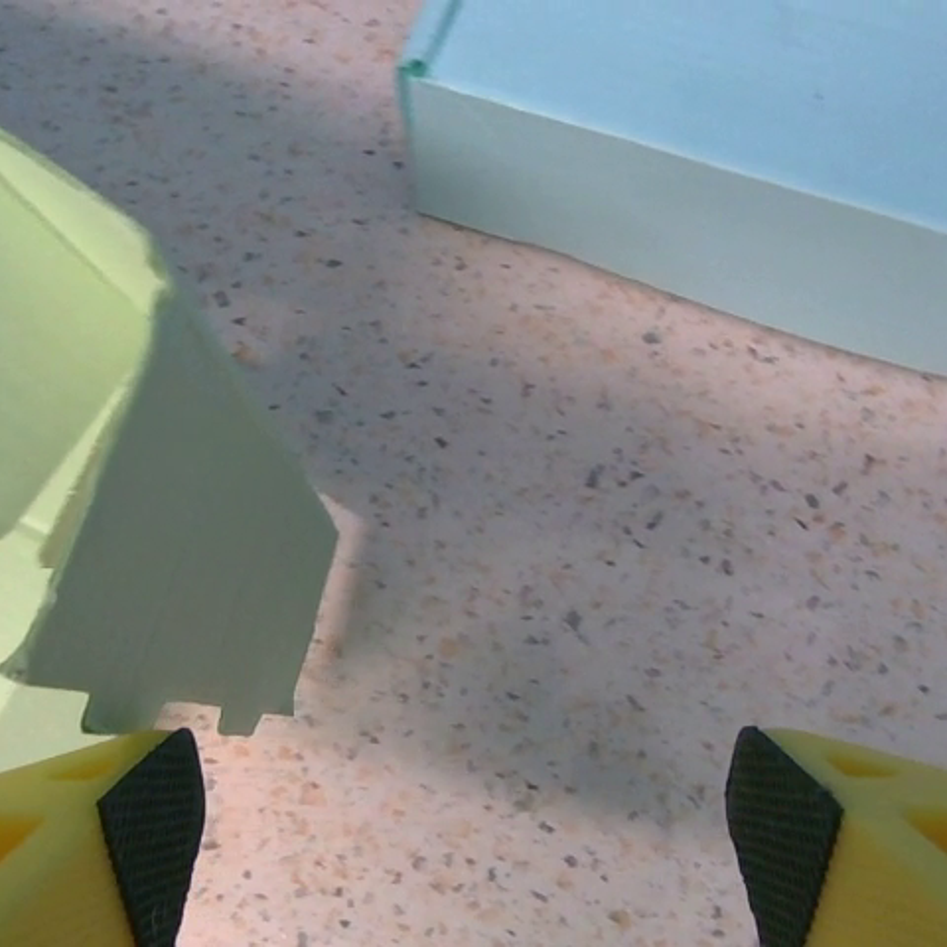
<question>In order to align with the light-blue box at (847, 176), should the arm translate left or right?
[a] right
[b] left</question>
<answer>a</answer>
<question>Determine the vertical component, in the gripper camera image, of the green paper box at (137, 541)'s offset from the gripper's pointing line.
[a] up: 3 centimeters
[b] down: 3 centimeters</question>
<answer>a</answer>
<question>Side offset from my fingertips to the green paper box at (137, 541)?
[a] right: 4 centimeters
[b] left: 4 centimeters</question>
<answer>b</answer>
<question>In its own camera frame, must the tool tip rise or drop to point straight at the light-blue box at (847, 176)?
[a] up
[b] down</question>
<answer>a</answer>
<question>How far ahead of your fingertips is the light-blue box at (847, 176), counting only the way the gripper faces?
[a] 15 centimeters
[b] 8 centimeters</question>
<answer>b</answer>
